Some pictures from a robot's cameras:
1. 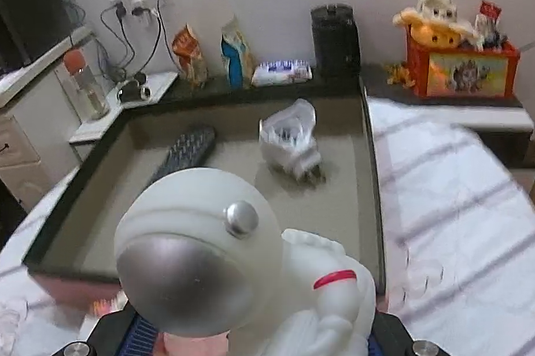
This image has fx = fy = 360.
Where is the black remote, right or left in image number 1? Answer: left
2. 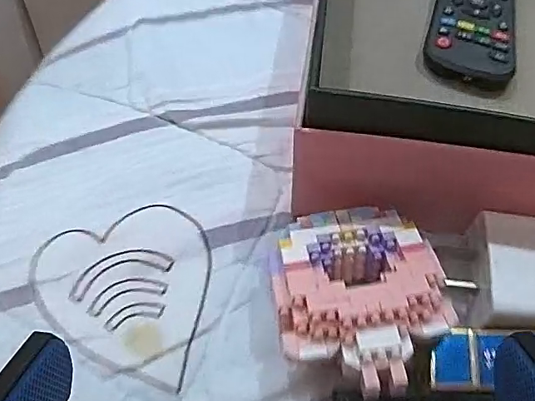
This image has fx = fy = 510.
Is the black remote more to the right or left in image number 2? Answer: right
